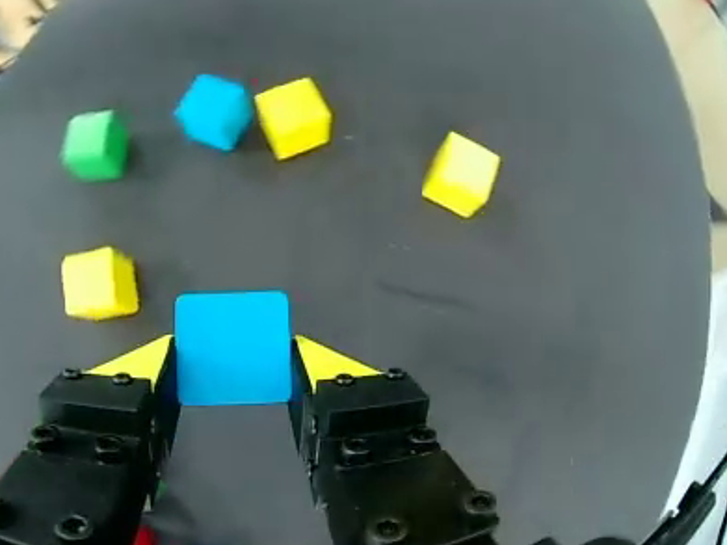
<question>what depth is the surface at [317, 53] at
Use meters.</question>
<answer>0.239 m</answer>
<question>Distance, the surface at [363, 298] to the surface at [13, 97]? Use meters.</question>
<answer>0.308 m</answer>
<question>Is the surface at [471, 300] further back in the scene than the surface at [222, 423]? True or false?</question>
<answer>true</answer>
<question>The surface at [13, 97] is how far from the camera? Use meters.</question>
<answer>0.195 m</answer>
